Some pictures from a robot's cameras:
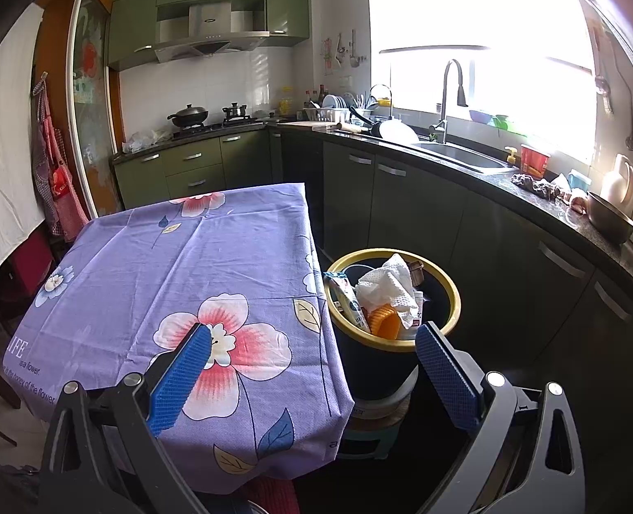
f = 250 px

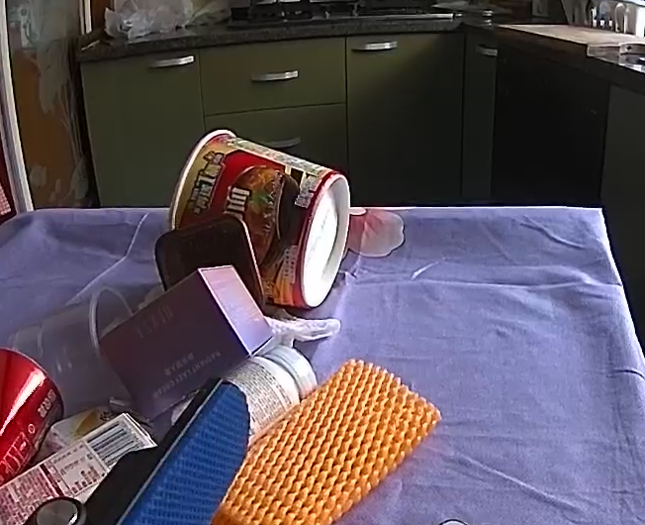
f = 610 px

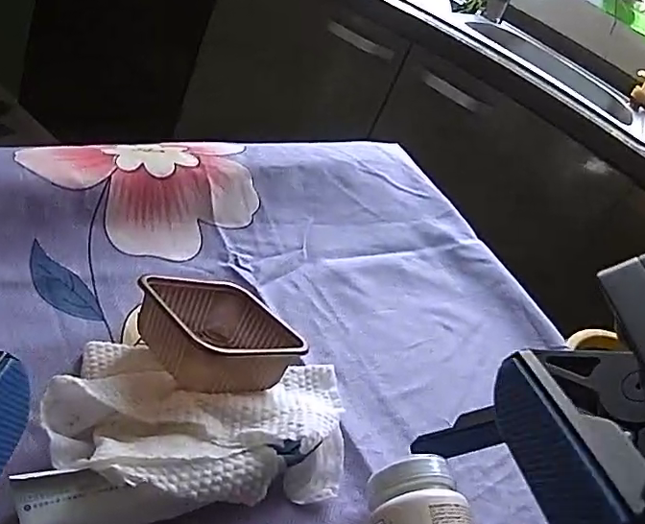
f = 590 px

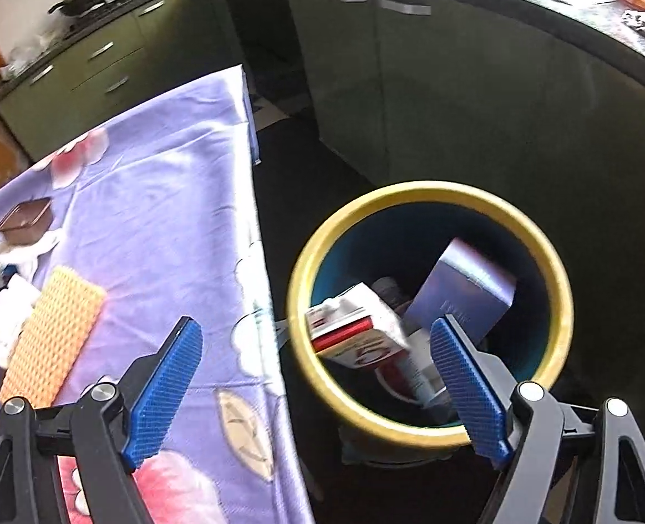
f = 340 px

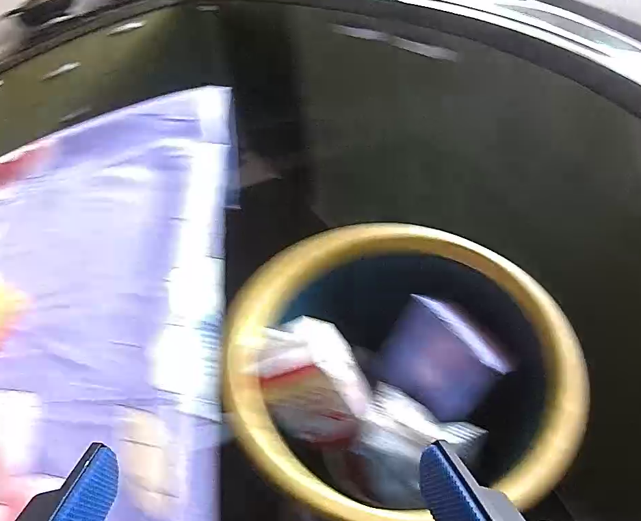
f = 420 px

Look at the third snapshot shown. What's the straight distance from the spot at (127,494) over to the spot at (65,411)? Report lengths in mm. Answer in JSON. {"answer_mm": 43}
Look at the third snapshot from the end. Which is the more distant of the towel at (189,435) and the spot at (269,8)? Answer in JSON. {"answer": "spot at (269,8)"}
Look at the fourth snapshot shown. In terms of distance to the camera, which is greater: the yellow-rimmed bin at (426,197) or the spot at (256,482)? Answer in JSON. {"answer": "yellow-rimmed bin at (426,197)"}
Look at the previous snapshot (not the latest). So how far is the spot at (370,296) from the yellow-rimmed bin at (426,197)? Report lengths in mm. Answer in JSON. {"answer_mm": 125}
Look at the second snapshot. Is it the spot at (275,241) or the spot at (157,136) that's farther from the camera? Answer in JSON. {"answer": "spot at (157,136)"}
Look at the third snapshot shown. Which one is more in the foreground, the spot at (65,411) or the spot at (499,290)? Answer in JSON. {"answer": "spot at (65,411)"}
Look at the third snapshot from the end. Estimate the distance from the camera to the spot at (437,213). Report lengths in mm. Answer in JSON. {"answer_mm": 498}
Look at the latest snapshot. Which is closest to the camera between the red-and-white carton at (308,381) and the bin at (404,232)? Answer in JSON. {"answer": "red-and-white carton"}
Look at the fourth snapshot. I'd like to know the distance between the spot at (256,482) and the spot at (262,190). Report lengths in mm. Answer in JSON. {"answer_mm": 1205}
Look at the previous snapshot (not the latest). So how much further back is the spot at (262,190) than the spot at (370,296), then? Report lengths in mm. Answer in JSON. {"answer_mm": 1032}
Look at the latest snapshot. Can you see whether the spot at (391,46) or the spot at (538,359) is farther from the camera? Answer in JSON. {"answer": "spot at (391,46)"}
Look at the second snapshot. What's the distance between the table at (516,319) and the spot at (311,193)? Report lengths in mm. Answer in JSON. {"answer_mm": 180}
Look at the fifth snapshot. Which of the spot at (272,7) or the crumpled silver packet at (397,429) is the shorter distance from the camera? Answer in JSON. {"answer": "crumpled silver packet at (397,429)"}
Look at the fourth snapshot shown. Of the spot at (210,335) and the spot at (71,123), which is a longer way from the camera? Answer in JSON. {"answer": "spot at (71,123)"}
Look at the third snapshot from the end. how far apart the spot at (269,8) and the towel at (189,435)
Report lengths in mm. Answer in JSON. {"answer_mm": 920}
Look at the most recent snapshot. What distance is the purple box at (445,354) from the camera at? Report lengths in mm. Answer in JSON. {"answer_mm": 292}
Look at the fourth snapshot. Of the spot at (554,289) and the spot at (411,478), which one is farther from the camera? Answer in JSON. {"answer": "spot at (411,478)"}
